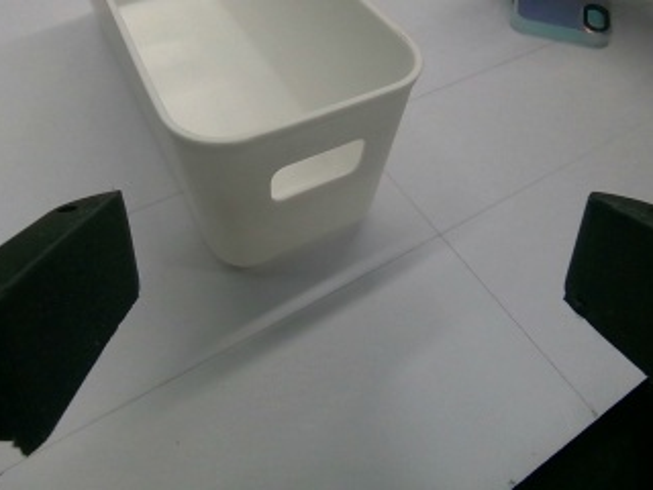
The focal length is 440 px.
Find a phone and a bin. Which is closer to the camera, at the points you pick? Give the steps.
Phone: pixel (572, 21), depth ≈ 34.4 cm
Bin: pixel (276, 78), depth ≈ 29.2 cm
Compare the depths: 29.2 < 34.4
Answer: bin
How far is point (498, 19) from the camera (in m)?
0.347
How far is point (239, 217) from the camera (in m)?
0.176
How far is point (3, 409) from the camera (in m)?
0.059
